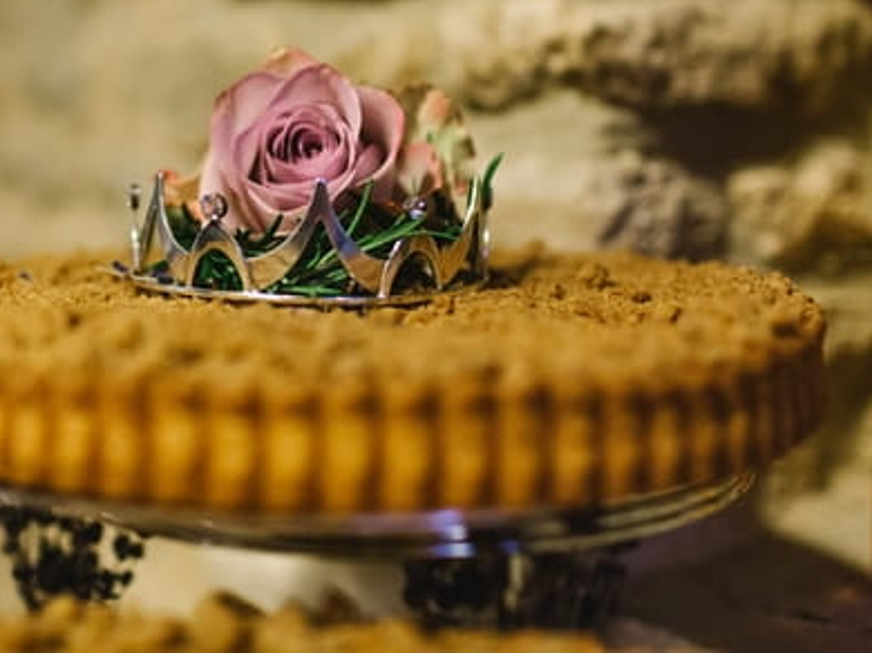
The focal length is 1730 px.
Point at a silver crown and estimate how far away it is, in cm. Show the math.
Position in the image: (285, 253)
Edge pixels: (133, 249), (486, 253)
Span in pixels = √((486 - 133)² + (253 - 249)²) = 353 px
Real span ≈ 10.8 cm
Distance from the camera = focal length × real span / span in pixels = 1730 × 10.8 / 353 = 52.9 cm
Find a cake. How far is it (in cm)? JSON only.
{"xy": [334, 338], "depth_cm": 43.5}
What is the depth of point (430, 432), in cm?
40.3
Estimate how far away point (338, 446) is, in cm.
40.1
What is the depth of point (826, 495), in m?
0.68
